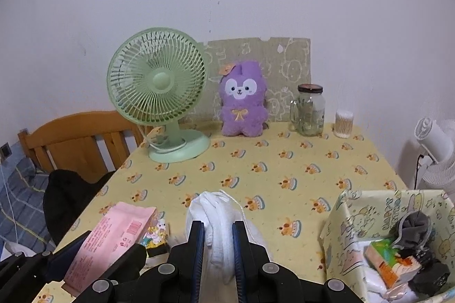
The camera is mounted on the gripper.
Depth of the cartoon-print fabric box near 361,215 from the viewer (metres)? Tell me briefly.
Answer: From the viewpoint of this photo, the cartoon-print fabric box near 361,215 is 0.219 m away.
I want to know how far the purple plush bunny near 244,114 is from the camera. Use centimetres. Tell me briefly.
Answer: In camera coordinates, the purple plush bunny near 244,114 has a depth of 55.9 cm.
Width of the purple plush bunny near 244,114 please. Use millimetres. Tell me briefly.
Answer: The estimated width of the purple plush bunny near 244,114 is 118 mm.
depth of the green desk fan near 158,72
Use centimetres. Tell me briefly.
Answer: Looking through the camera, the green desk fan near 158,72 is about 36.5 cm away.
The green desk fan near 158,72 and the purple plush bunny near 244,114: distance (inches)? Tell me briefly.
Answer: The green desk fan near 158,72 and the purple plush bunny near 244,114 are 10.7 in apart.
